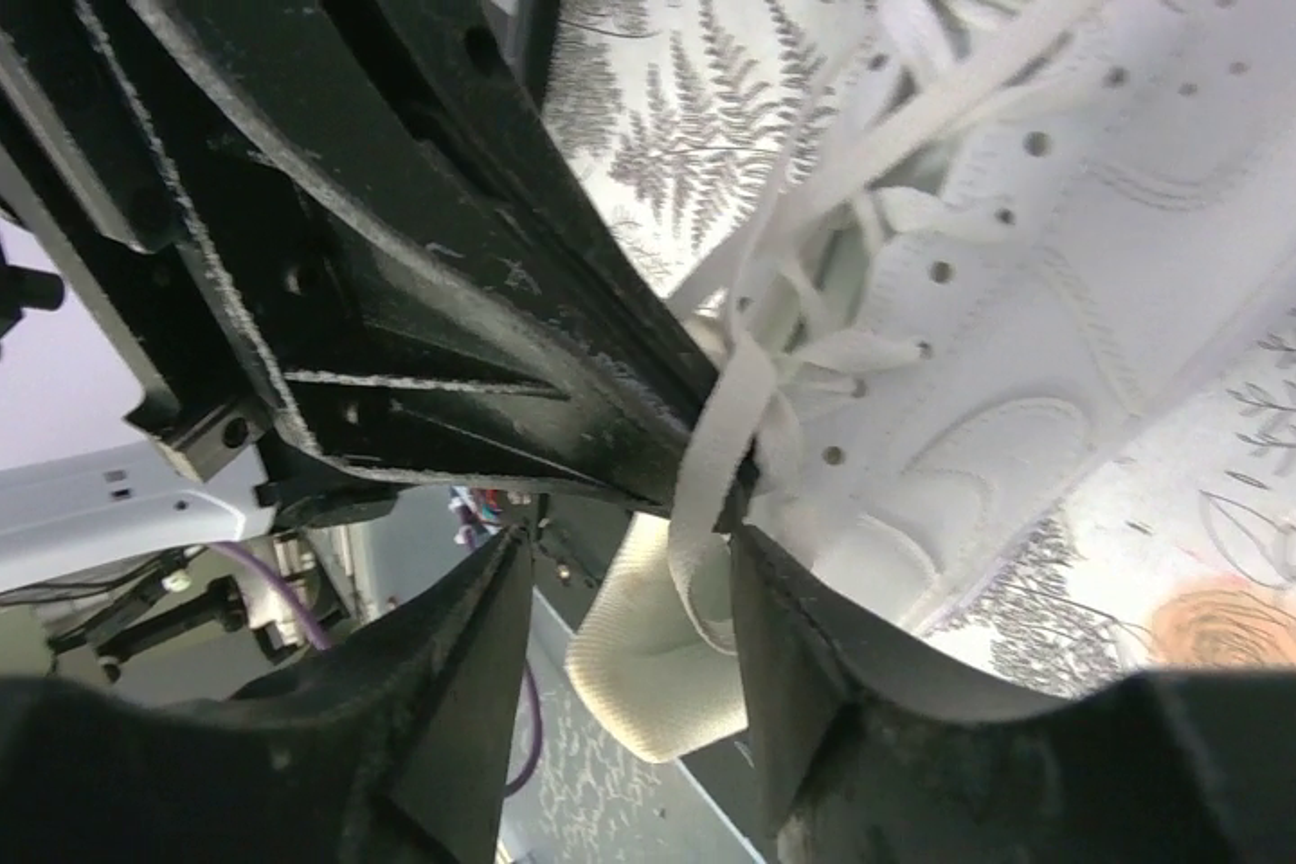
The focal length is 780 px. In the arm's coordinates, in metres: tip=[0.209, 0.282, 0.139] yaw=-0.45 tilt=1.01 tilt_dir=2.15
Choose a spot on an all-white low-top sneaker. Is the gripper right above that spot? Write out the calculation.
All-white low-top sneaker: at (1095, 188)
Spot straight below the gripper: (1012, 387)
Error right in the picture ≈ 0.039 m
Error up in the picture ≈ 0.062 m
Picture right, in the arm's axes = (cos(yaw), sin(yaw)) = (cos(-0.45), sin(-0.45)) = (0.900, -0.435)
Picture up, in the arm's axes = (-sin(yaw), cos(yaw)) = (0.435, 0.900)
Move = error right * picture right + error up * picture up = 0.039 * (0.900, -0.435) + 0.062 * (0.435, 0.900) = (0.062, 0.039) m
New position = tip + move = (0.209, 0.282) + (0.062, 0.039) = (0.271, 0.321) m
Length of the move = sqrt(0.062^2 + 0.039^2) = 0.073 m
Lined up (within 0.02 m)? 0.073 >= 0.02, so no
